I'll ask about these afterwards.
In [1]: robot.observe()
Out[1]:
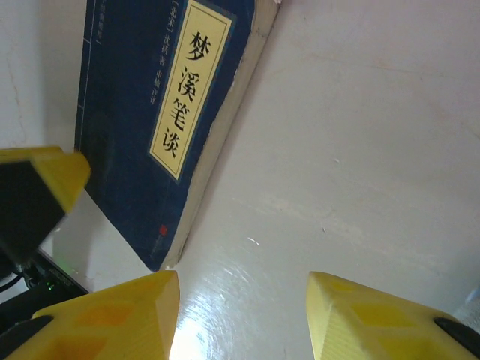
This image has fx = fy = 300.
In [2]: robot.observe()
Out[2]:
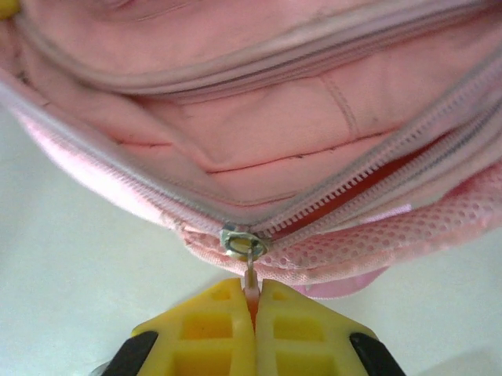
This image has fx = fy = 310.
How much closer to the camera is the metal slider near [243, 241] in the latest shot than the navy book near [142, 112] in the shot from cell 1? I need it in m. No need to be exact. 0.09 metres
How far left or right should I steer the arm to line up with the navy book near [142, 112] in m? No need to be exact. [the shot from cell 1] left: 0.06 metres
